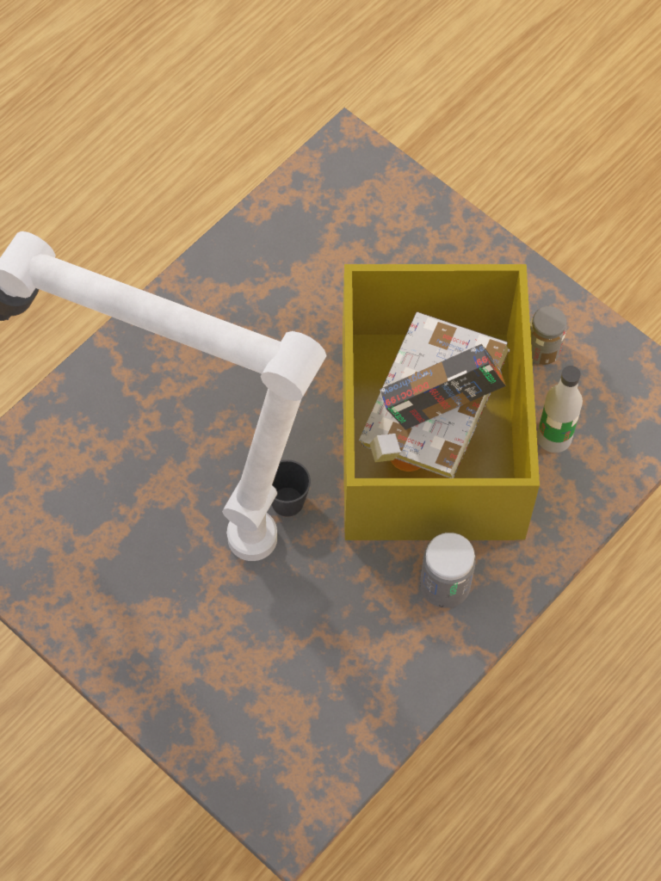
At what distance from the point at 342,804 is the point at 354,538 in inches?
17.55

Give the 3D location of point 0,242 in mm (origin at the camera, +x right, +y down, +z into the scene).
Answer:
(-779, -468, 4449)

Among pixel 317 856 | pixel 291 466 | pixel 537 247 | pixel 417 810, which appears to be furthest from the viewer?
pixel 537 247

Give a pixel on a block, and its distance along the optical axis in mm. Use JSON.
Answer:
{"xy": [385, 447], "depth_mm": 3002}

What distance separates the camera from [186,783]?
2.946 m

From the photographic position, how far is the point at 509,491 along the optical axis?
295.2 centimetres

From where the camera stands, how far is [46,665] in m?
3.996

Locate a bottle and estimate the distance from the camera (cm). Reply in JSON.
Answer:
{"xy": [560, 412], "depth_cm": 307.0}

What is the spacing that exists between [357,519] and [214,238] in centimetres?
64.2

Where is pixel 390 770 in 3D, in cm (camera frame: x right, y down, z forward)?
(9.4, 51.8, 295.7)

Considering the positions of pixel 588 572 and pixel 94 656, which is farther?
pixel 588 572

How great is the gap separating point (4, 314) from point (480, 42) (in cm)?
231.2

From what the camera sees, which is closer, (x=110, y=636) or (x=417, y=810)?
(x=110, y=636)

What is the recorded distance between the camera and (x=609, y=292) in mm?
4404

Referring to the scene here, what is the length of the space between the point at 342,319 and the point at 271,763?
775 millimetres

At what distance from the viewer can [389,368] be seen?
3.263 meters

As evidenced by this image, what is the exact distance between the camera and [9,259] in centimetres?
259.7

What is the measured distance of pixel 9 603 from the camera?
3.073 m

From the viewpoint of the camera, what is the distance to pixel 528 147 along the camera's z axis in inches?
180.25
